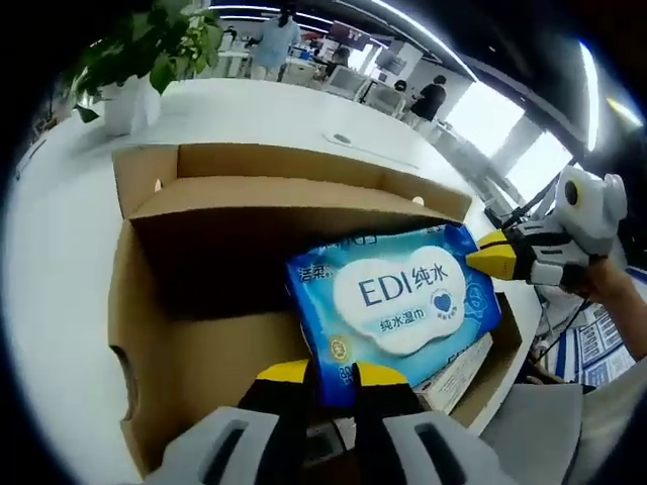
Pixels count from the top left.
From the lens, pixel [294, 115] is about 42.6 cm away.
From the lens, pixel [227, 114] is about 32.9 cm away.
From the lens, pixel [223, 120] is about 30.8 cm away.
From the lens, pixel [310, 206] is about 11.5 cm away.
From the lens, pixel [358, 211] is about 13.4 cm away.
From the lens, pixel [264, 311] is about 16.1 cm away.
